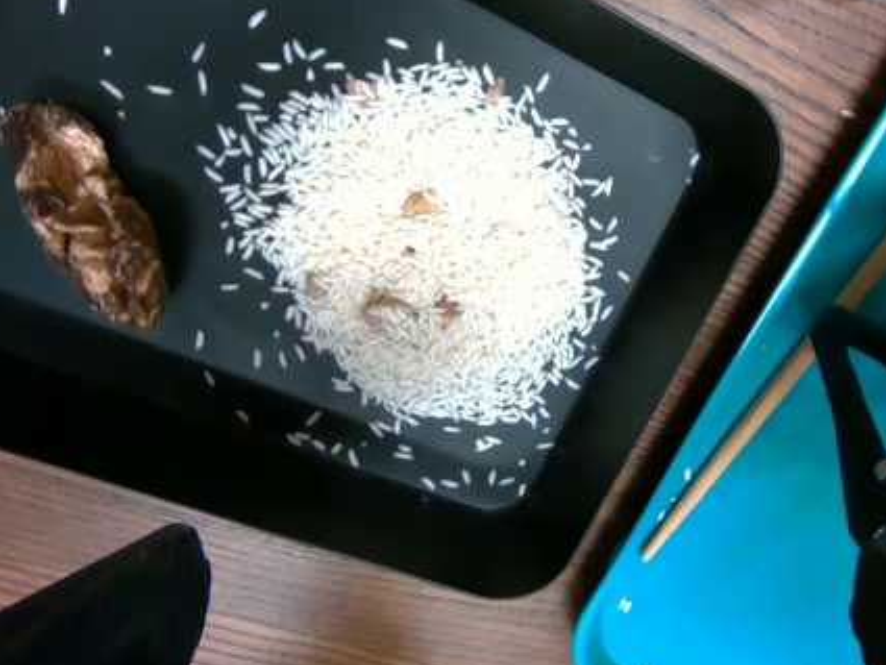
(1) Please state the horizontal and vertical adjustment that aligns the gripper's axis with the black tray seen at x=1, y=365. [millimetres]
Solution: 173 millimetres left, 36 millimetres down
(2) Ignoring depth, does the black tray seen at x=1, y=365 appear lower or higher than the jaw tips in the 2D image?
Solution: higher
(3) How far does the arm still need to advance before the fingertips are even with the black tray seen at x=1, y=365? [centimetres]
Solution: 11.8 centimetres
